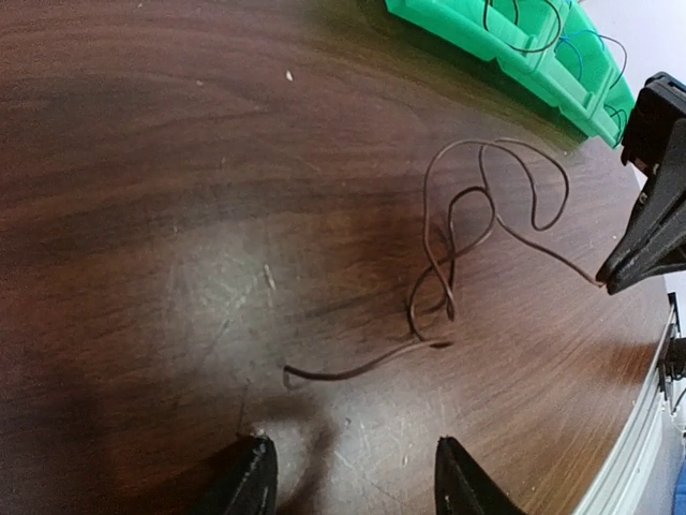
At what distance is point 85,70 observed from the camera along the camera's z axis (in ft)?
0.28

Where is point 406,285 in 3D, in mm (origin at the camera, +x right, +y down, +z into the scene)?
(21, 7, 140)

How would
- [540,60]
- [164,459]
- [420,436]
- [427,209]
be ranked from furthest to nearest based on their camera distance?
[540,60] → [427,209] → [420,436] → [164,459]

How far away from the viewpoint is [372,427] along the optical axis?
0.12 meters

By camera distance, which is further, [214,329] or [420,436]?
[420,436]

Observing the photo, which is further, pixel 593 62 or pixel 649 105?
pixel 593 62

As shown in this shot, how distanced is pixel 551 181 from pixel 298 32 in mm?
216

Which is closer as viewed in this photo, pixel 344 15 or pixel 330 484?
pixel 330 484

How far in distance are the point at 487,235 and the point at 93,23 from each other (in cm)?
20.3

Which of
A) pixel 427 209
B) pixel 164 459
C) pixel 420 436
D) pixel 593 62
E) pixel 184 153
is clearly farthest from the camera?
pixel 593 62

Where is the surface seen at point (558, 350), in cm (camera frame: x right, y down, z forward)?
(13.1, 5.2, 20.0)

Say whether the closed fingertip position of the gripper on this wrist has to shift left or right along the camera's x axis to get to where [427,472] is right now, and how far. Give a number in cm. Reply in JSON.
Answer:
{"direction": "right", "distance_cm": 2.8}

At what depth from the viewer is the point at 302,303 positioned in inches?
4.49

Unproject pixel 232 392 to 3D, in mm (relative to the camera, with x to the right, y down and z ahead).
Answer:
(-34, 35, 95)

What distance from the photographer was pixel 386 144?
0.15 metres

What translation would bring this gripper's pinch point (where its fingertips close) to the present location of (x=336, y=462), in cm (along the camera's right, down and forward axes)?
(-0.6, 1.1, 1.3)

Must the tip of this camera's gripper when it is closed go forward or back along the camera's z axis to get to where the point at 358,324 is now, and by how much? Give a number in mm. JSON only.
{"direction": "forward", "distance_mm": 31}

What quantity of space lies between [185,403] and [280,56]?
0.14 meters

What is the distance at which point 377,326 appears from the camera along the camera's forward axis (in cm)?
12.8

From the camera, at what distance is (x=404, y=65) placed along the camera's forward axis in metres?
0.18

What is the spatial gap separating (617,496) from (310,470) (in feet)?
1.12

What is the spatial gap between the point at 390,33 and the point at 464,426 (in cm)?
21.0

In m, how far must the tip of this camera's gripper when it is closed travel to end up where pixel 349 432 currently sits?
0.02

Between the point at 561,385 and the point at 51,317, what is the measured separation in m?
0.25

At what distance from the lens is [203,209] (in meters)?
0.10

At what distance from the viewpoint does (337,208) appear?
13.0 centimetres

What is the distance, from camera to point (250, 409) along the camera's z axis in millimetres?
96
